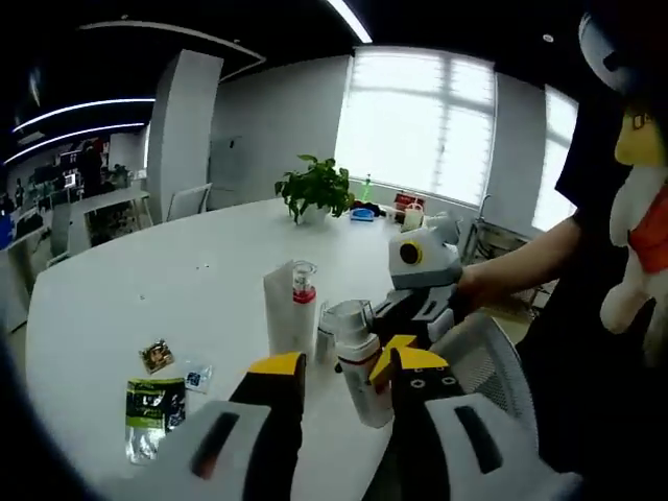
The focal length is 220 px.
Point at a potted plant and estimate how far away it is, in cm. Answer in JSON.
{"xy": [316, 192], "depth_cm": 96.2}
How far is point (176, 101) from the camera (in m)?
1.66
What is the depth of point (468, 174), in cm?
198.2
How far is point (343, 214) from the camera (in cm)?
140.8
